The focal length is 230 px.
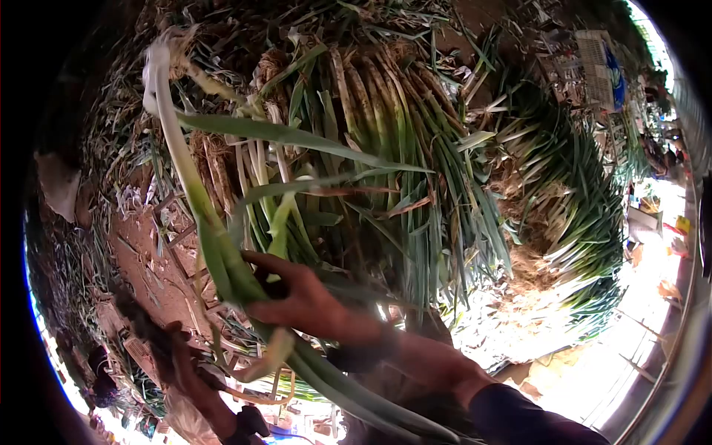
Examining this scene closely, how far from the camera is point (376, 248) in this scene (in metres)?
0.679

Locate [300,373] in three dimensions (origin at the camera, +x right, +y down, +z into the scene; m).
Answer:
(-0.079, 0.164, 0.207)

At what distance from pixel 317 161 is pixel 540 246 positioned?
3.939ft

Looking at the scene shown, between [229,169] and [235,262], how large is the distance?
581mm

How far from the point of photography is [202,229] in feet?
0.658

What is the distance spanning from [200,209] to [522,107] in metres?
1.585

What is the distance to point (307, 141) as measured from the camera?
1.342ft

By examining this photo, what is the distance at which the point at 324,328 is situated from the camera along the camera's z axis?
22.4cm

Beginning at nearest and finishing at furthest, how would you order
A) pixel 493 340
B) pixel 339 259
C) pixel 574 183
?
pixel 339 259, pixel 574 183, pixel 493 340

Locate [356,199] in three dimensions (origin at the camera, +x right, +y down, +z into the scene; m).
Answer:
(-0.043, -0.076, 0.636)

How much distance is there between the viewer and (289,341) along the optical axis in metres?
0.213

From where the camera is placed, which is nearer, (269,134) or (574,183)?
(269,134)

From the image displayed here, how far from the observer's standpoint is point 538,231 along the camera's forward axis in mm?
1038

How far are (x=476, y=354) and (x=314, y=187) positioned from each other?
5.751 feet

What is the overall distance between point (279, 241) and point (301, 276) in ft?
0.537

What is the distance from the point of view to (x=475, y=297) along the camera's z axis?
1.302 metres

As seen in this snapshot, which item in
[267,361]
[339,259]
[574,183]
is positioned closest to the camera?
[267,361]

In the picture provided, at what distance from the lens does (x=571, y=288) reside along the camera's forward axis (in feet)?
3.358

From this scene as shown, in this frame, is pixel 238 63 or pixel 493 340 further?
pixel 493 340

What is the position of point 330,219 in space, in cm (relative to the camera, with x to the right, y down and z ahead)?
(-11.5, -2.0, 62.3)

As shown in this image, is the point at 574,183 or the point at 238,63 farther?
the point at 574,183

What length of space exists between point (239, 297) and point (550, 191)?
1442 millimetres

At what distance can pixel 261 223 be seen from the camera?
2.055 feet
